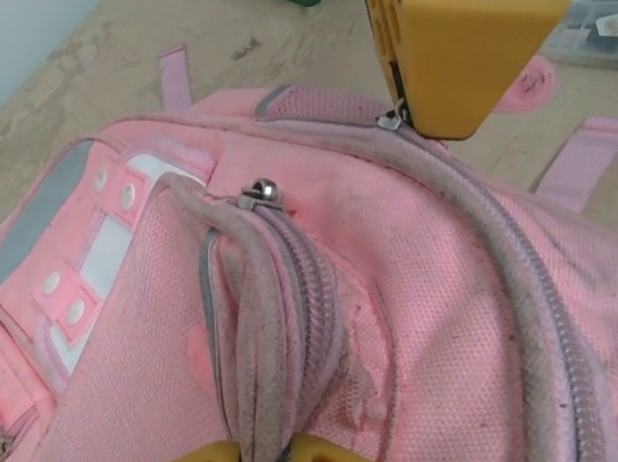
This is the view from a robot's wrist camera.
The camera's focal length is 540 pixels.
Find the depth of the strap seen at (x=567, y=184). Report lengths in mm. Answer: 292 mm
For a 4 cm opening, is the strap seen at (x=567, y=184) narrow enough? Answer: Yep
